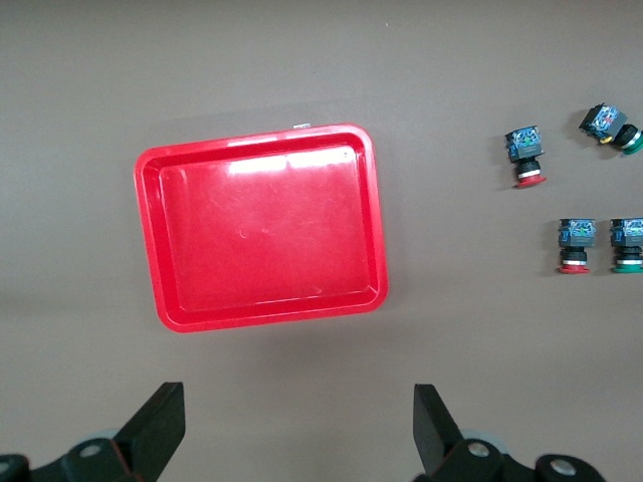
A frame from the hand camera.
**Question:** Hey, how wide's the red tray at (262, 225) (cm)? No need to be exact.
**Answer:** 33

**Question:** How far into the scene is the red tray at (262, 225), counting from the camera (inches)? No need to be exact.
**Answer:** 23

